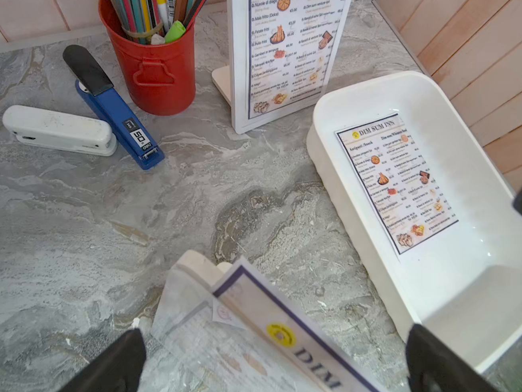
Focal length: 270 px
[request] If a banner gradually covered the image from the top down, which of the blue-bordered Dim Sum Inn menu or the white stapler at x=59, y=129 would be hidden first? Answer in JSON.
[reply] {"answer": "the white stapler"}
[request] To tow the blue-bordered Dim Sum Inn menu over to the white stapler at x=59, y=129, which way should the robot drag it, right or left? Answer in JSON.
[reply] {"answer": "left"}
[request] If the white stapler at x=59, y=129 were put where the blue-bordered Dim Sum Inn menu is and the blue-bordered Dim Sum Inn menu where the white stapler at x=59, y=129 is, would the blue-bordered Dim Sum Inn menu be moving toward the camera? Answer in JSON.
[reply] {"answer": "no"}
[request] Suppose the blue stapler at x=118, y=110 is rotated so it points at the blue-bordered Dim Sum Inn menu. Does it then point left or right in the camera's view? Answer in JSON.
[reply] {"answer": "right"}
[request] If the two objects were slid sideways until they lined up along the camera's line of sight, which would block the other from view, the blue stapler at x=118, y=110 or the blue-bordered Dim Sum Inn menu? Answer in JSON.
[reply] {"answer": "the blue-bordered Dim Sum Inn menu"}
